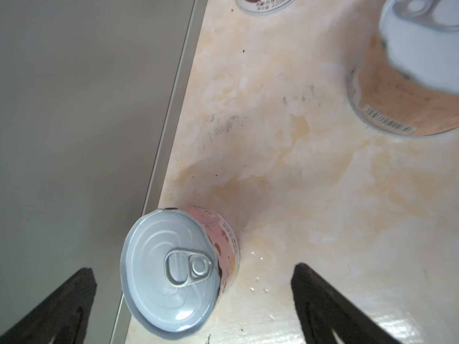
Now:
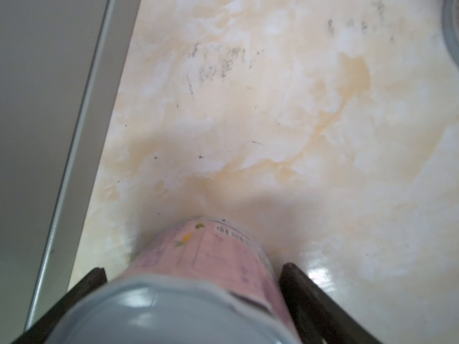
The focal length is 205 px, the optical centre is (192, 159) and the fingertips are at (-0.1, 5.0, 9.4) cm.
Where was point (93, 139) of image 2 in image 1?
[162, 168]
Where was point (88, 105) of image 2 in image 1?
[160, 151]
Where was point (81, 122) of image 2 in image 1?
[157, 159]
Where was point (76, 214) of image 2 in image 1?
[152, 207]
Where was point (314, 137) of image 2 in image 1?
[278, 161]
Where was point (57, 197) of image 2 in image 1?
[145, 198]
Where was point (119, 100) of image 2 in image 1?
[174, 147]
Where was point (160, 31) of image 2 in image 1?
[194, 109]
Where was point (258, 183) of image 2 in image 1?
[248, 188]
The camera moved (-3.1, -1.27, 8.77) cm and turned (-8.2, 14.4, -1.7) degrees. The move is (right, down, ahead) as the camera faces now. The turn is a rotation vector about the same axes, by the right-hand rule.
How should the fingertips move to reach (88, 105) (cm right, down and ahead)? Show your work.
In image 1: (160, 151)
Lens distortion: small
Without the rotation = (160, 151) rotated by (8.2, -14.4, 1.7) degrees = (103, 117)
Disparity in x = 103 − 88 = 15 px
Pixels from centre = 103 − 192 = -89 px
Depth = (focal length × move right − pixels from centre × move ahead) / disparity = (205 × (-3.1) − (-89) × 8.77) / 15 = (-635.5 − (-780.53)) / 15 = 145.03 / 15 = 9.7 cm
Right of the camera = (x − centre x) × depth / focal length = (88 − 192) × 9.7 / 205 = -4.9 cm
Down from the camera = (y − centre y) × depth / focal length = (105 − 159) × 9.7 / 205 = -2.6 cm
Offset = (right, down, depth) − fingertips = (-4.9, -2.6, 9.7) − (-0.1, 5.0, 9.4) = (-4.8, -7.6, 0.3) cm
If I closed now, would that point be between the fingertips? no
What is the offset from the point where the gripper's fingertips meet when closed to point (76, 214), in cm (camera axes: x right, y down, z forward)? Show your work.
In image 1: (152, 207)
Lens distortion: small
Without the rotation = (152, 207) rotated by (8.2, -14.4, 1.7) degrees = (95, 177)
Disparity in y = 177 − 214 = -37 px
Pixels from centre = 177 − 159 = 18 px
Depth = (focal length × move down − pixels from centre × move ahead) / disparity = (205 × (-1.27) − 18 × 8.77) / (-37) = (-260.35 − 157.86) / (-37) = -418.21 / (-37) = 11.3 cm
Right of the camera = (x − centre x) × depth / focal length = (76 − 192) × 11.3 / 205 = -6.4 cm
Down from the camera = (y − centre y) × depth / focal length = (214 − 159) × 11.3 / 205 = 3.0 cm
Offset = (right, down, depth) − fingertips = (-6.4, 3.0, 11.3) − (-0.1, 5.0, 9.4) = (-6.3, -2.0, 1.9) cm
If I closed now, would that point be between the fingertips? no
